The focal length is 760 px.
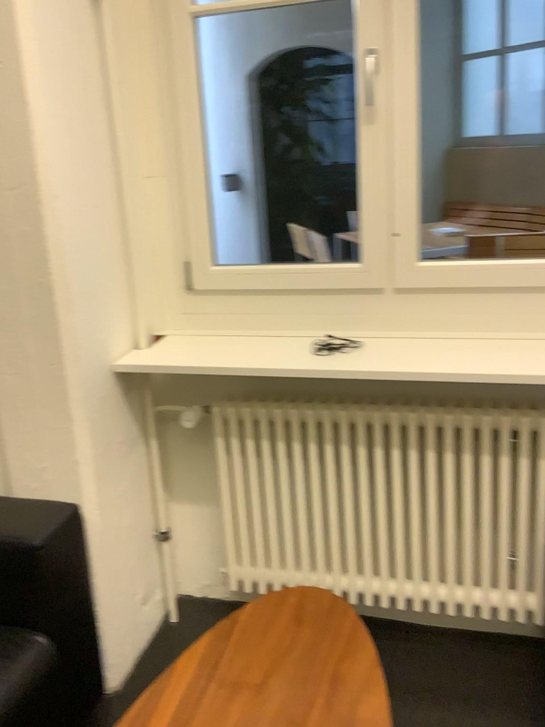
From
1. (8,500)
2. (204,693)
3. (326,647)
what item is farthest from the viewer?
(8,500)

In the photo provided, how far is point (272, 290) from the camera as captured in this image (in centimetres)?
228

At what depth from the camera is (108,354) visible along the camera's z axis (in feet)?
6.56

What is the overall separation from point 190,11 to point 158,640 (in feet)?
6.07

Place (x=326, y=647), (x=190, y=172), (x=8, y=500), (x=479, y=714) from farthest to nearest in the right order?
(x=190, y=172)
(x=479, y=714)
(x=8, y=500)
(x=326, y=647)

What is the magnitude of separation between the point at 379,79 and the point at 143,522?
1398 millimetres

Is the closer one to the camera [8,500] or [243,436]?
[8,500]

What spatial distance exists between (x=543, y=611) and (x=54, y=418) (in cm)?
148

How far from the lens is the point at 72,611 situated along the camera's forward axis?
1.79 metres

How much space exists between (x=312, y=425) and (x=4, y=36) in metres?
1.25

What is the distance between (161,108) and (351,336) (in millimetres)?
855

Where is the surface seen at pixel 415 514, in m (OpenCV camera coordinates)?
(0.39, 0.41, 2.11)

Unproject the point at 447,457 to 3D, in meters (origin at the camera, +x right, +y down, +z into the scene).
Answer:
(0.46, 0.25, 2.04)

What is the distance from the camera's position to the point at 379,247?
2141mm

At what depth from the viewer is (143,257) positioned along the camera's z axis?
2.20 metres

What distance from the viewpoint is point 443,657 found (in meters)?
2.22

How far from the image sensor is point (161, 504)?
2.36m

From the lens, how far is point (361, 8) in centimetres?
197

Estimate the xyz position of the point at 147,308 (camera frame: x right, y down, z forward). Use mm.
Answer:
(-375, -166, 2270)

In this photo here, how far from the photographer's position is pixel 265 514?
2.27 m

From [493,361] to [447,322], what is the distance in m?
0.29

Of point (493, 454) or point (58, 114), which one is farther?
point (493, 454)

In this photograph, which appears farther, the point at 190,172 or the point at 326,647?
the point at 190,172
